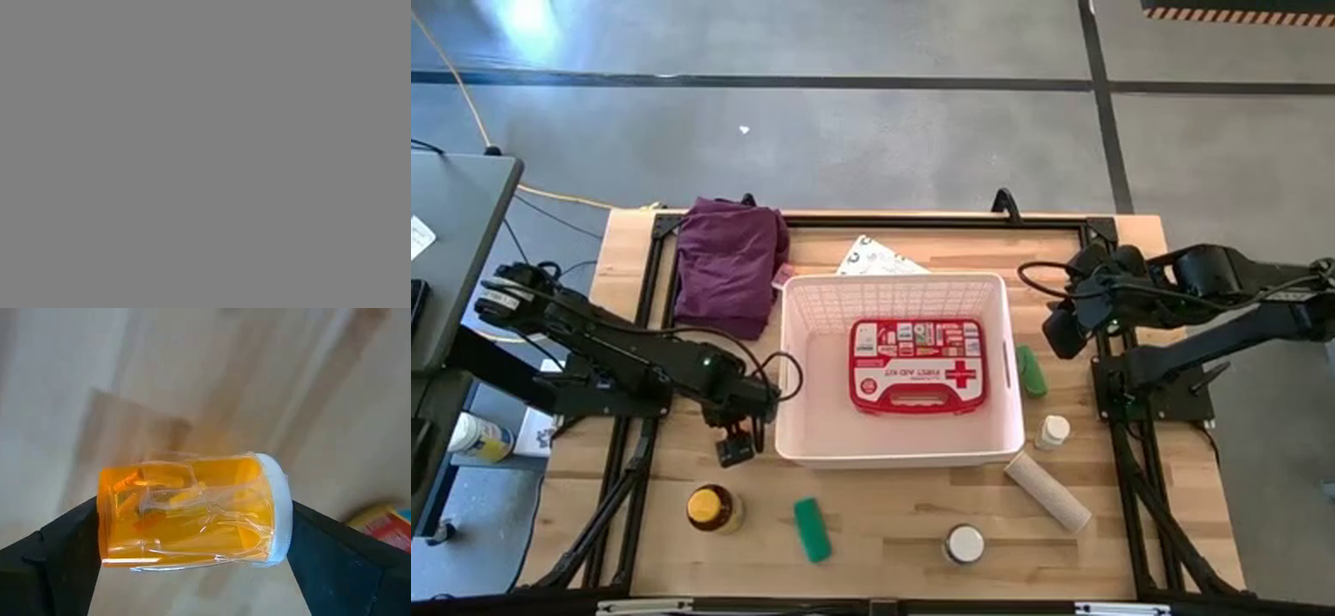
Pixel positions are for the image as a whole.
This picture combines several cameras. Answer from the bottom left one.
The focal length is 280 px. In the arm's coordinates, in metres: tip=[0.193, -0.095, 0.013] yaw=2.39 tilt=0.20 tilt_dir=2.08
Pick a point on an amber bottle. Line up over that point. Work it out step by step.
Amber bottle: pixel (188, 513)
Going straight down, the gripper lands at: (198, 511)
Error right in the picture ≈ -0.009 m
Error up in the picture ≈ 0.011 m
Picture right, in the arm's axes = (cos(yaw), sin(yaw)) = (cos(2.39), sin(2.39)) = (-0.731, 0.683)
Picture up, in the arm's axes = (-sin(yaw), cos(yaw)) = (-0.683, -0.731)
Move = error right × picture right + error up × picture up = -0.009 × (-0.731, 0.683) + 0.011 × (-0.683, -0.731) = (-0.001, -0.014) m
Goal = tip + move = (0.193, -0.095) + (-0.001, -0.014) = (0.192, -0.109) m
Length of the move = √((-0.001)² + (-0.014)²) = 0.014 m
Lined up before moving (within 0.02 m)? 0.014 < 0.02, so yes
